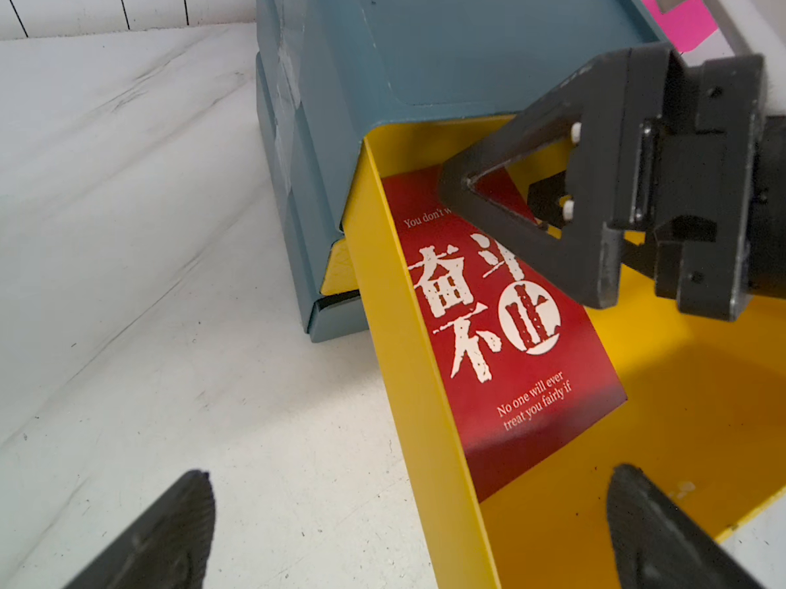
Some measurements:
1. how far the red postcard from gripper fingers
5.0 inches
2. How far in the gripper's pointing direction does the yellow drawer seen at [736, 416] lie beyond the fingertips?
3.7 inches
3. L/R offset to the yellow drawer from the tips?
6.6 inches to the right
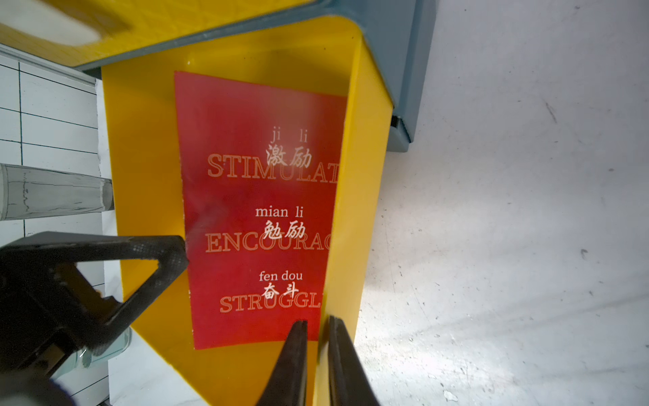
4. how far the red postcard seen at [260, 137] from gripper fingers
3.5 inches
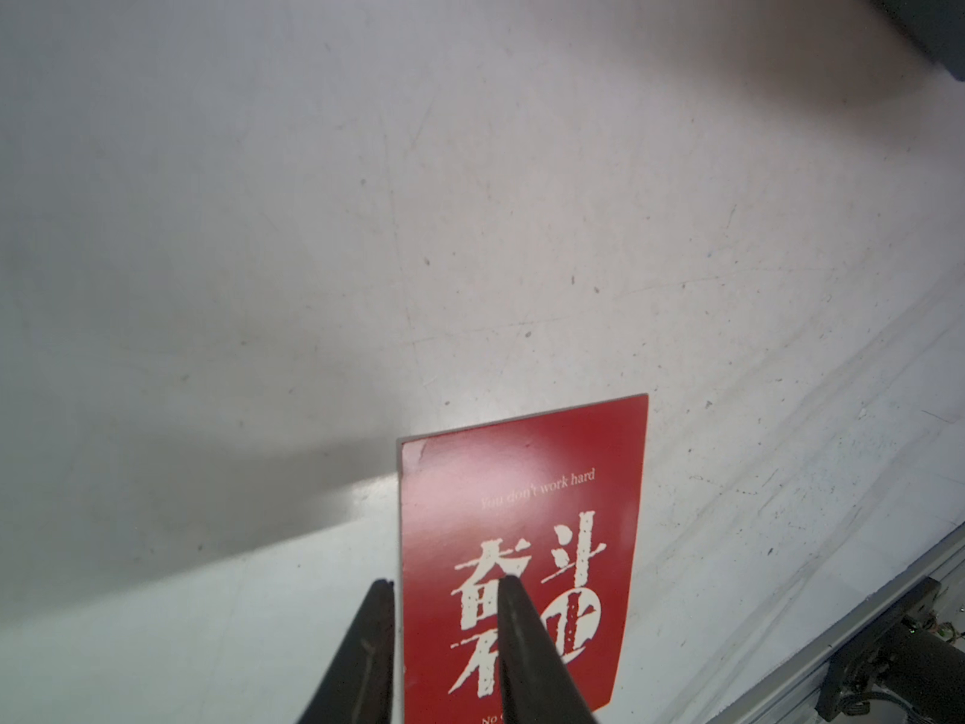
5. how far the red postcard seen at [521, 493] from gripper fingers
2.0 inches
